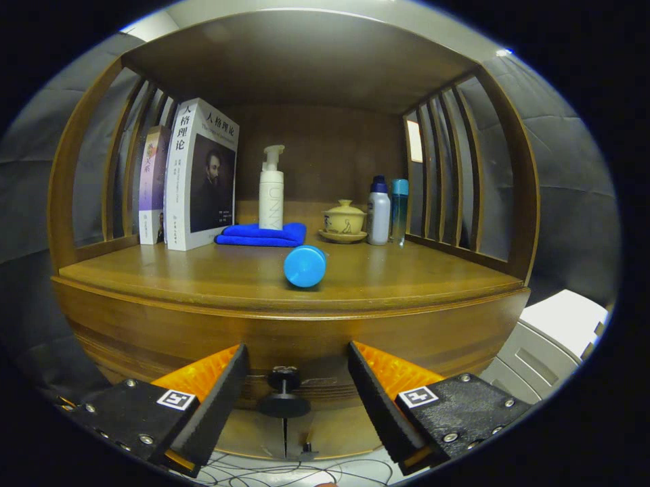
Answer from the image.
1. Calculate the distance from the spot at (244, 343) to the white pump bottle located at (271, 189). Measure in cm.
29.7 cm
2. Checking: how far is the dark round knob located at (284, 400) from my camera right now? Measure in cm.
9.5 cm
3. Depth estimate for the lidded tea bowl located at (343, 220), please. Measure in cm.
36.5 cm
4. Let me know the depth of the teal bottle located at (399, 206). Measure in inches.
16.0 in
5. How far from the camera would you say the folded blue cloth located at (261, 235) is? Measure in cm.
32.1 cm
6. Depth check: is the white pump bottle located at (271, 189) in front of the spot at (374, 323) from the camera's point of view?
No
